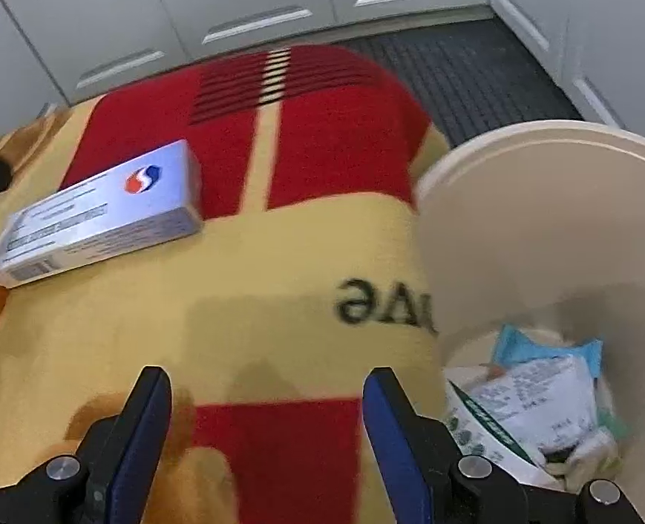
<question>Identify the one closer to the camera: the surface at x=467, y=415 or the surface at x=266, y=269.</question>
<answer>The surface at x=266, y=269</answer>
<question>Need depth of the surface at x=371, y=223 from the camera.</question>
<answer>177mm</answer>
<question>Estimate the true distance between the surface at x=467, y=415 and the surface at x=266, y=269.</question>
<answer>213mm</answer>
